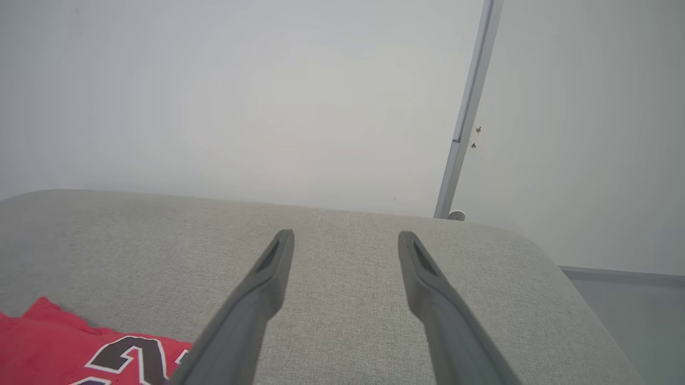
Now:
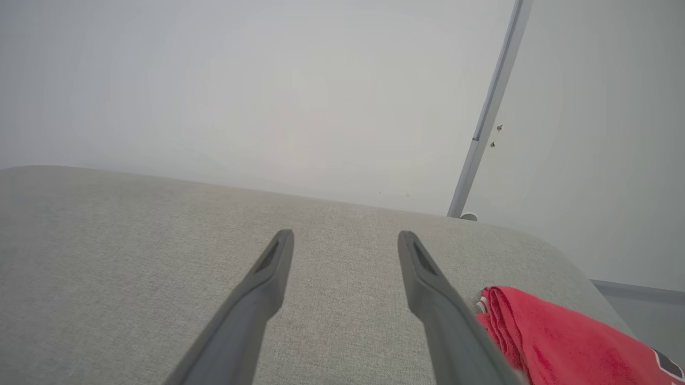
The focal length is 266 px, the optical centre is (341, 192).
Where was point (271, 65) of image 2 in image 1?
[259, 85]
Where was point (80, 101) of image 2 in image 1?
[83, 127]
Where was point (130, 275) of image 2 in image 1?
[143, 289]
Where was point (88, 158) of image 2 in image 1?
[94, 179]
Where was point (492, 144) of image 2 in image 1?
[473, 145]
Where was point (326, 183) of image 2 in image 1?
[318, 190]
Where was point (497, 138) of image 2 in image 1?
[478, 139]
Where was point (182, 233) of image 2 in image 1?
[186, 249]
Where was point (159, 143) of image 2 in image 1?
[160, 162]
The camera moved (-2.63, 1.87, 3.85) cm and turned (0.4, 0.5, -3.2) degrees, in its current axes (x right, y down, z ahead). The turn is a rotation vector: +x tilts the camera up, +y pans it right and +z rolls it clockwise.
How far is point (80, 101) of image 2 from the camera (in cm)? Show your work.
Match in image 1: (83, 127)
Lens distortion: too large to triangulate
Depth ≈ 57.3 cm
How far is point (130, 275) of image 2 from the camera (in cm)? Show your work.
Match in image 1: (143, 289)
Lens distortion: small
With the camera's turn undone = (143, 289) rotated by (-0.4, -0.5, 3.2) degrees = (134, 280)
Parallax in y = 280 - 275 = 5 px, too small to triangulate
Depth ≈ 26.2 cm
